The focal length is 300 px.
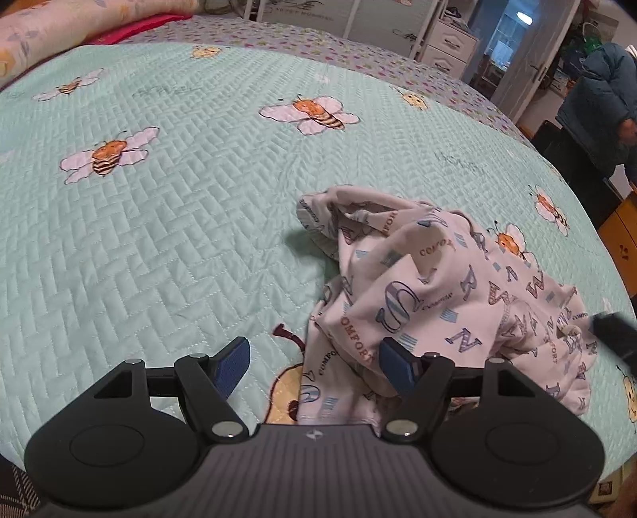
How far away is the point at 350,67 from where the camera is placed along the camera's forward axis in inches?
30.07

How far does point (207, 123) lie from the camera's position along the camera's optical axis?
0.376 m

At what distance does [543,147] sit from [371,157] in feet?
5.653

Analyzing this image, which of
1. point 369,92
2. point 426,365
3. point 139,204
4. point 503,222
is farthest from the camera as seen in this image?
point 369,92

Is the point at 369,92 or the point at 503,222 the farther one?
the point at 369,92

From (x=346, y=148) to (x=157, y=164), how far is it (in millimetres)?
266

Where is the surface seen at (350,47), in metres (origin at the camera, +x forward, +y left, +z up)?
(0.991, -0.158, 0.945)

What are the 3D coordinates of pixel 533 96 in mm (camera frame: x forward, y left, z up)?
(1837, -2072, 1635)

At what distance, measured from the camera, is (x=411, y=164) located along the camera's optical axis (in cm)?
43.4

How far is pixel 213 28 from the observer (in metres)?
0.872

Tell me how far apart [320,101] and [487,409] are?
1.886ft

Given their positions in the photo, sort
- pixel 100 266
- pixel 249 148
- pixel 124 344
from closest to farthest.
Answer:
pixel 124 344
pixel 100 266
pixel 249 148

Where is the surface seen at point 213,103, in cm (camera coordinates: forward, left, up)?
(42.1, 16.8, 28.1)

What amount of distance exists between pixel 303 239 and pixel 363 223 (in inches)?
3.48

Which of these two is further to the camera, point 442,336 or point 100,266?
point 100,266

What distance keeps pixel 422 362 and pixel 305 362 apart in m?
0.114

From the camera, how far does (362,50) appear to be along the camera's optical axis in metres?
1.010

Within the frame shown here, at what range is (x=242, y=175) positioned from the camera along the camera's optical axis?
319 mm

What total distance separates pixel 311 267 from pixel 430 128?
1.693 ft

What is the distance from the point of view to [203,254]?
0.244 meters

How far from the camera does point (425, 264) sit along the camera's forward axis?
0.503ft

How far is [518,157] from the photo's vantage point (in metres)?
0.686
